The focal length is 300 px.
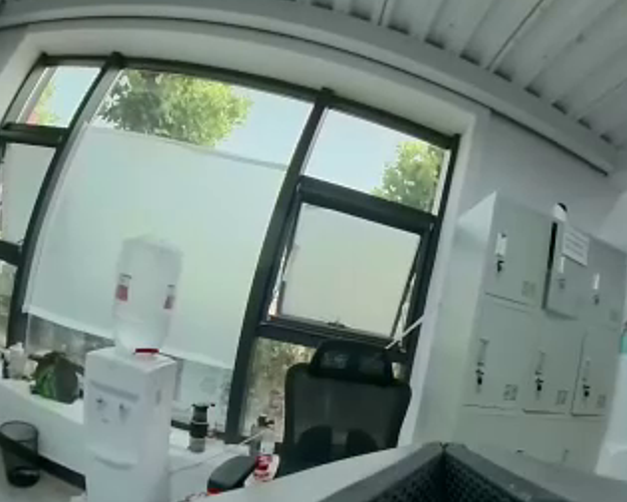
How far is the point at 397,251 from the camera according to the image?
1.932m

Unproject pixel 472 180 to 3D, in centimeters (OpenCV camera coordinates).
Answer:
(89.0, -44.7, 158.3)

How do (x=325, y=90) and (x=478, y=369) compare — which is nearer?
(x=478, y=369)

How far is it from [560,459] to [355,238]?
1.717 m

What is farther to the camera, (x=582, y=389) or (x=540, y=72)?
(x=540, y=72)

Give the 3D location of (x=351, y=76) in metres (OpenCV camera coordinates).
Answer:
(0.172, -1.096, 1.831)

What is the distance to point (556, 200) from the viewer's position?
156.0 centimetres

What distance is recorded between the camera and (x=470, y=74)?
1631 mm

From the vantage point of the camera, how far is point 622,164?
1473 mm

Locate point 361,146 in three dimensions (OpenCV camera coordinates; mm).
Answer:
(290, -707, 2021)

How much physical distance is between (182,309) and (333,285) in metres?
0.913

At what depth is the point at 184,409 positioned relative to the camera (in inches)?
67.31

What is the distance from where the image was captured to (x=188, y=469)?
129.9 centimetres

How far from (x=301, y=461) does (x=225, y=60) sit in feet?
7.761

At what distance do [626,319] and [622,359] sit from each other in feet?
0.768

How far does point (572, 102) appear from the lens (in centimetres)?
149.7

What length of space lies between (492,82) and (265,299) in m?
1.941

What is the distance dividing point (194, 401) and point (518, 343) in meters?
1.791

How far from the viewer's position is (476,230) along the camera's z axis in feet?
3.945

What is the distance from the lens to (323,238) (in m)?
1.974

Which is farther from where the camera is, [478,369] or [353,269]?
[353,269]
